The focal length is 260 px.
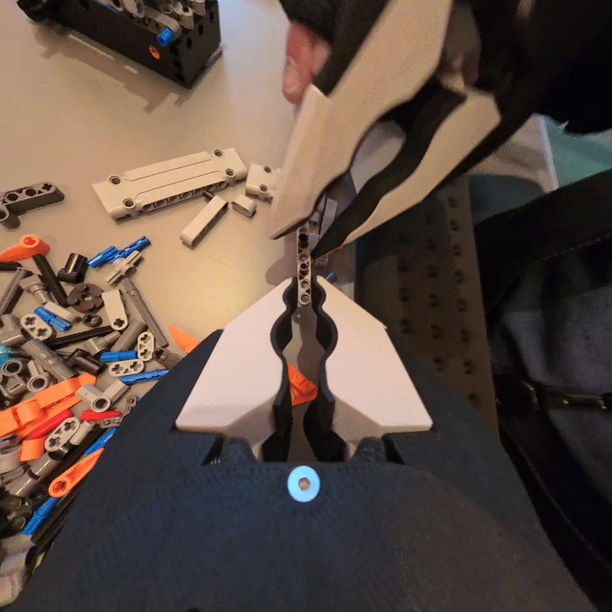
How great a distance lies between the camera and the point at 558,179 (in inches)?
62.07

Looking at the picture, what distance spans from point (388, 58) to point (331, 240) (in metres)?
0.07

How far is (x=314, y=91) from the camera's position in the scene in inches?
3.42

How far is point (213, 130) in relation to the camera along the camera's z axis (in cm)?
18.6

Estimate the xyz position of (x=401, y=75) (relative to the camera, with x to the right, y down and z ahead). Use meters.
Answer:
(0.032, -0.077, 0.086)

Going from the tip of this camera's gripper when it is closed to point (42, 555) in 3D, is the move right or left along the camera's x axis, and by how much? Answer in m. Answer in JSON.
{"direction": "left", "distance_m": 0.112}

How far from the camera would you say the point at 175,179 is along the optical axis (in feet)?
0.53

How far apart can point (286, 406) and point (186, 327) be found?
0.327 feet

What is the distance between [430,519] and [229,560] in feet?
0.11

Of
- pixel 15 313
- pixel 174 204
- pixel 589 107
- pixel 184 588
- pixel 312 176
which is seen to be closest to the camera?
pixel 184 588

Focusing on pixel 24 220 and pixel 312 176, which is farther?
pixel 24 220

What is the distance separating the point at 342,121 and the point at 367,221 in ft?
0.16

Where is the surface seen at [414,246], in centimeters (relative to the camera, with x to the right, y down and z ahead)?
(7.8, -4.2, 18.4)

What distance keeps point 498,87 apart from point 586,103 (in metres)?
0.21

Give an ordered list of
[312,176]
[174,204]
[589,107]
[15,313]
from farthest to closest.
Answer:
[589,107] → [174,204] → [15,313] → [312,176]

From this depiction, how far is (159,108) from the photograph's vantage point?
178 mm

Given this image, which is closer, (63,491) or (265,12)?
(63,491)

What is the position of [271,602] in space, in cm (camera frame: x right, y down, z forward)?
(-0.5, 4.2, 3.7)

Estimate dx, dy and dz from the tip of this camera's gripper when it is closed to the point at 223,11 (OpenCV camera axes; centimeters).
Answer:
(-6.9, -23.1, 6.4)

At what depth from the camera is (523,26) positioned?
0.08m

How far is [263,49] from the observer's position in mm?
217

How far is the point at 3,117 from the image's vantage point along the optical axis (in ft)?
0.49

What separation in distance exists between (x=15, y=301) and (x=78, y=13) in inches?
7.38

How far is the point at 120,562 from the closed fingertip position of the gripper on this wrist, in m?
0.13

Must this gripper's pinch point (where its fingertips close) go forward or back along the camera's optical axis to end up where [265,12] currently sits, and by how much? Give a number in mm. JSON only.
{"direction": "forward", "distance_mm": 77}

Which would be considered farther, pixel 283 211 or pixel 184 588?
pixel 283 211

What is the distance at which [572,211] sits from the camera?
175 mm
